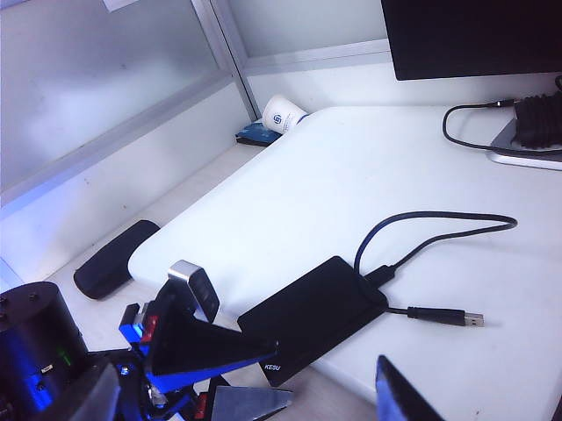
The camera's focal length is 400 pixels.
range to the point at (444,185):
17.7 inches
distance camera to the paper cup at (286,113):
30.4 inches
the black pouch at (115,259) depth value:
24.4 inches
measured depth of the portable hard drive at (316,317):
13.5 inches
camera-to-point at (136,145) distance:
30.0 inches
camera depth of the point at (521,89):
20.4 inches
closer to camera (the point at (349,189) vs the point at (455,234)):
the point at (455,234)
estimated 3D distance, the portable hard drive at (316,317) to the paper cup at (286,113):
20.2 inches
